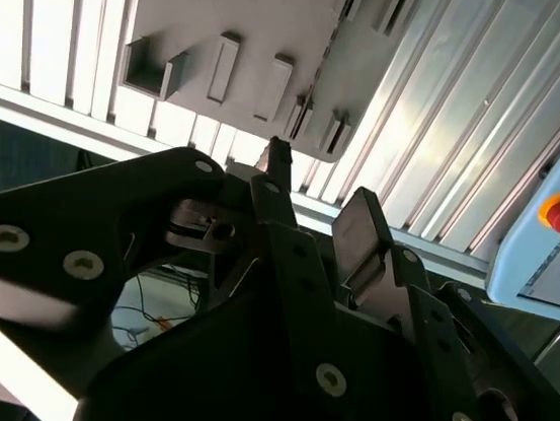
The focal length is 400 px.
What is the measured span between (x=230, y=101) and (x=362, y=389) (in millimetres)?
327

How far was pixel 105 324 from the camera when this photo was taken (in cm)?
7.2

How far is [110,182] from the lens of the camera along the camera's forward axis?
0.09 metres

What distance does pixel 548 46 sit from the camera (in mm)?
326

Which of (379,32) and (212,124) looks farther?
(212,124)

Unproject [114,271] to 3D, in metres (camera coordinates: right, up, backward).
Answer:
(-0.029, -0.011, -0.071)

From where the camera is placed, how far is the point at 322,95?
35.4 centimetres

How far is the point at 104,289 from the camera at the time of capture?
67 millimetres

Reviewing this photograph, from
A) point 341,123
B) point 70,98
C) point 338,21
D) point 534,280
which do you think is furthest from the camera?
point 534,280

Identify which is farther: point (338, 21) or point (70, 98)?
point (70, 98)

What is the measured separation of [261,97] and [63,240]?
0.980 feet

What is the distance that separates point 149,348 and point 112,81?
35.9 cm

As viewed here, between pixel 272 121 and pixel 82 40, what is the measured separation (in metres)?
0.18

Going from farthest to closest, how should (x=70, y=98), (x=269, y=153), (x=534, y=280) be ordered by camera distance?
(x=534, y=280) > (x=70, y=98) > (x=269, y=153)

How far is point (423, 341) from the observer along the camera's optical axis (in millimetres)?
87

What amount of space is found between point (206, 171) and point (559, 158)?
36.1 centimetres

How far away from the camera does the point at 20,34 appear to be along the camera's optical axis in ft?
1.15

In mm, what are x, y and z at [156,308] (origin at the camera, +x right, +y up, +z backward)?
(-457, -364, -1493)

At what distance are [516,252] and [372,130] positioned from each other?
190 millimetres

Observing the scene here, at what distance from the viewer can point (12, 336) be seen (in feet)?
0.21

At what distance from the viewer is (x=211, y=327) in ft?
0.24

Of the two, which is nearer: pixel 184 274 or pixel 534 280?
pixel 534 280

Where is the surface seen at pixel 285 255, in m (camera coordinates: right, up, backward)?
(0.001, -0.010, -0.090)
